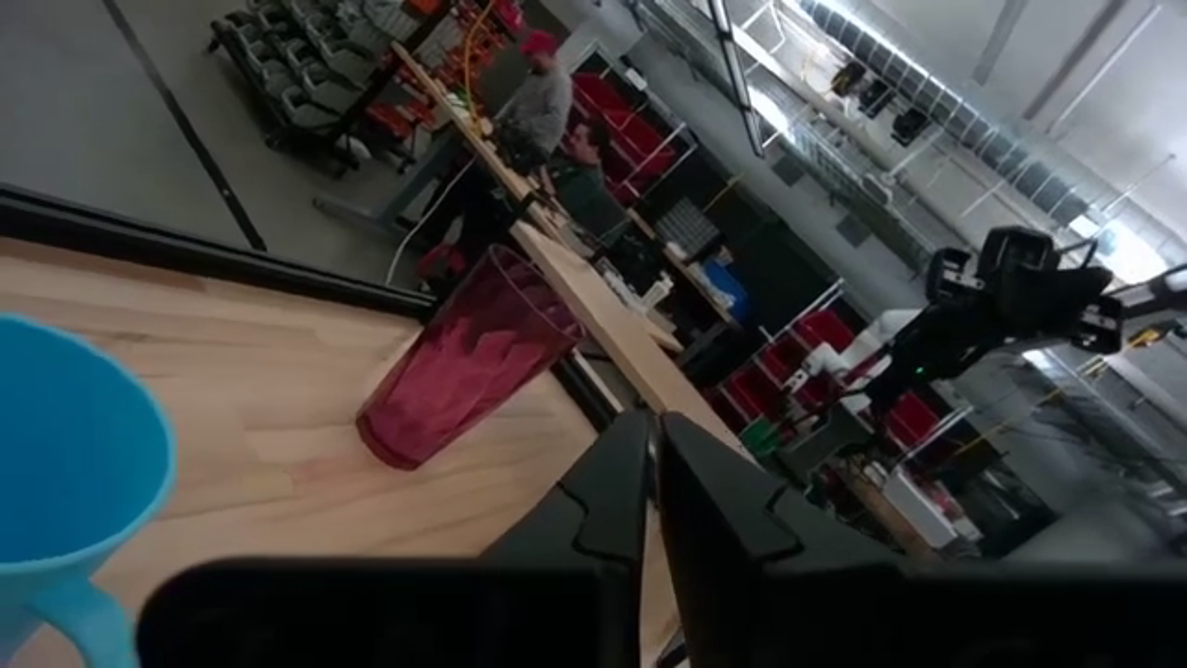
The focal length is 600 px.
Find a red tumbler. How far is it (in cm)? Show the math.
Pixel: (505, 327)
Edge pixels: (376, 454), (546, 283)
Apparent size = √((546 − 376)² + (454 − 283)²) = 241 px
Actual size ≈ 17.1 cm
Distance = focal length × actual size / apparent size = 600 × 17.1 / 241 = 42.6 cm
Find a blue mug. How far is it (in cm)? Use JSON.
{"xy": [88, 453], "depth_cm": 19.3}
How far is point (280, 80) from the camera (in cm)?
326.8
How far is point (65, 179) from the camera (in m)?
1.799
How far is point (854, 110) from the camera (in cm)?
419.1
